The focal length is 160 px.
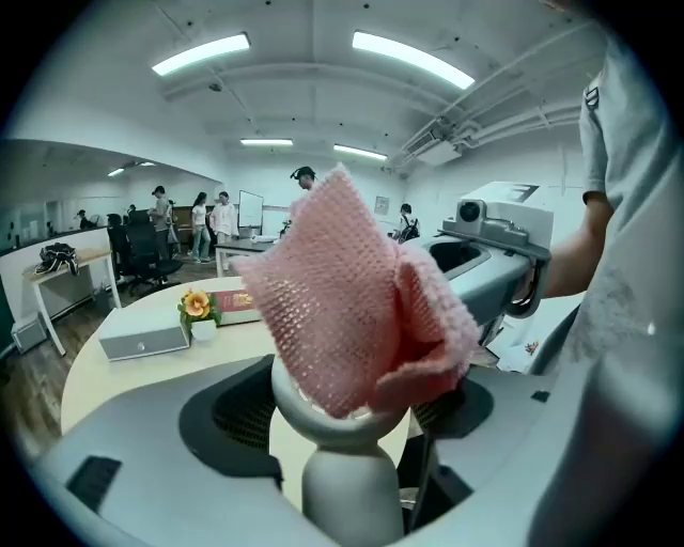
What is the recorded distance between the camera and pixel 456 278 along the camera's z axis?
3.54 inches

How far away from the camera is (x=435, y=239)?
135mm

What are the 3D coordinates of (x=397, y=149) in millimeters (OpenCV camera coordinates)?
(1416, -3189, 3299)

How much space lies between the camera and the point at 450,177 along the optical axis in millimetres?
2602

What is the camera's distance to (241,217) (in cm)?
362.4

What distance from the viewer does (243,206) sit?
3.57 metres

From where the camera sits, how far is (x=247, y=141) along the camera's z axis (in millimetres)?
2711

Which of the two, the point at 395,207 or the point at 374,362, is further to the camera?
the point at 395,207

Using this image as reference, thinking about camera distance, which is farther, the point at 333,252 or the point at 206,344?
the point at 206,344

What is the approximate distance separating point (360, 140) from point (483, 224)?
4.51 metres

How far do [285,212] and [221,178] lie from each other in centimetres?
222.5

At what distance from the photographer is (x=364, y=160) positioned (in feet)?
12.96

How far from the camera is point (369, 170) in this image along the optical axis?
13.734 ft

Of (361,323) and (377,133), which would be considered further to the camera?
(377,133)

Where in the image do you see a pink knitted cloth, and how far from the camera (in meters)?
(352,299), 0.053 meters

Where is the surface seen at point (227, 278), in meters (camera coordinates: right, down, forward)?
(-0.608, 0.011, 0.765)

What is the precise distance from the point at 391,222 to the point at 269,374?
5387mm

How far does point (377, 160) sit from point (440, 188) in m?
1.95
